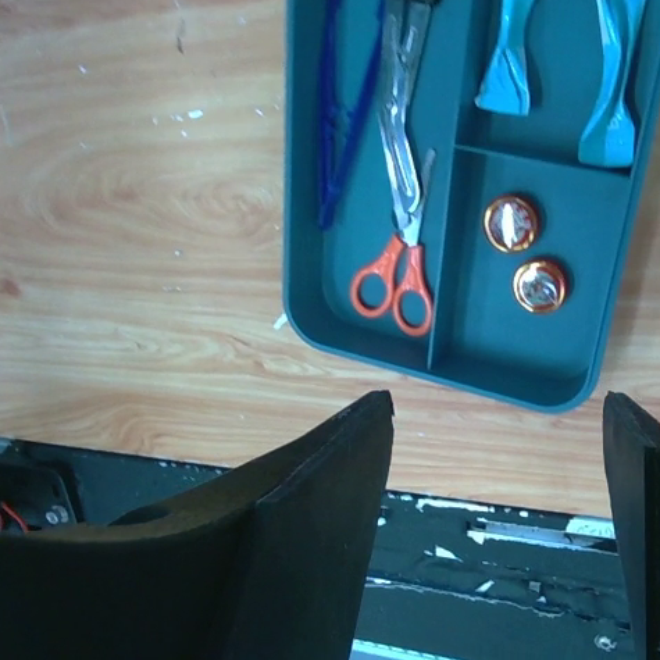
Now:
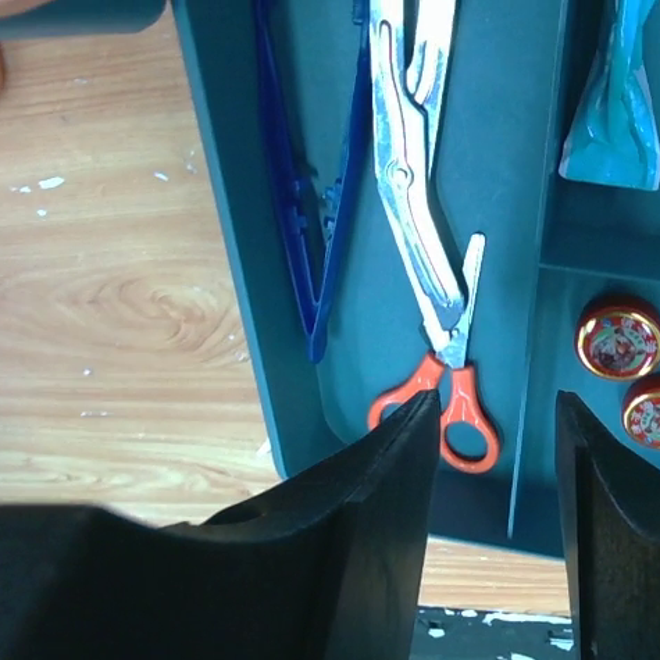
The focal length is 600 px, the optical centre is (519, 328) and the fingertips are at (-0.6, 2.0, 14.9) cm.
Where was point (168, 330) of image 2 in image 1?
[238, 220]
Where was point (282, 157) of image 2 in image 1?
[326, 90]
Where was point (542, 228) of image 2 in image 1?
[456, 127]
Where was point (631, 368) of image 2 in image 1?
[517, 240]
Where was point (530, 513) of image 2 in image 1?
[447, 358]
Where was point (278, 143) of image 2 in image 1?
[326, 80]
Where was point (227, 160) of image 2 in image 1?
[295, 92]
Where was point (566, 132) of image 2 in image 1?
[480, 80]
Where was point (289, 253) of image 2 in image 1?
[319, 151]
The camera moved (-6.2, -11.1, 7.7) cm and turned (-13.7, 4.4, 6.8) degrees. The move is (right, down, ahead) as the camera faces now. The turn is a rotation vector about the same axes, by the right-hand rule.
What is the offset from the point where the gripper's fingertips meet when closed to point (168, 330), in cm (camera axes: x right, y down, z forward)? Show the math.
Same point in image 1: (238, 220)
Lens distortion: small
Without the rotation = (238, 220) rotated by (13.7, -4.4, -6.8) degrees = (135, 96)
Shift in y = 96 - 330 = -234 px
Pixels from centre = 96 - 328 = -232 px
Depth = (focal length · move down - pixels from centre · move ahead) / shift = (600 · (-11.1) - (-232) · 7.7) / (-234) = (-6660 - (-1786.4)) / (-234) = -4873.6 / (-234) = 20.8 cm
Right of the camera = (x - centre x) · depth / focal length = (168 - 519) · 20.8 / 600 = -12.2 cm
Down from the camera = (y - centre y) · depth / focal length = (330 - 328) · 20.8 / 600 = 0.1 cm
From the fingertips = (right, down, depth) - fingertips = (-12.2, 0.1, 20.8) - (-0.6, 2.0, 14.9) = (-11.6, -1.9, 5.9) cm
If I closed now, would that point be between the fingertips? no
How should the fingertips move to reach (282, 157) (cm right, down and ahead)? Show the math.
Same point in image 1: (326, 90)
Lens distortion: small
Without the rotation = (326, 90) rotated by (13.7, -4.4, -6.8) degrees = (202, -75)
Shift in y = -75 - 157 = -232 px
Pixels from centre = -75 - 328 = -403 px
Depth = (focal length · move down - pixels from centre · move ahead) / shift = (600 · (-11.1) - (-403) · 7.7) / (-232) = (-6660 - (-3103.1)) / (-232) = -3556.9 / (-232) = 15.3 cm
Right of the camera = (x - centre x) · depth / focal length = (282 - 519) · 15.3 / 600 = -6.0 cm
Down from the camera = (y - centre y) · depth / focal length = (157 - 328) · 15.3 / 600 = -4.4 cm
From the fingertips = (right, down, depth) - fingertips = (-6.0, -4.4, 15.3) - (-0.6, 2.0, 14.9) = (-5.4, -6.4, 0.4) cm
If I closed now, would that point be between the fingertips? no
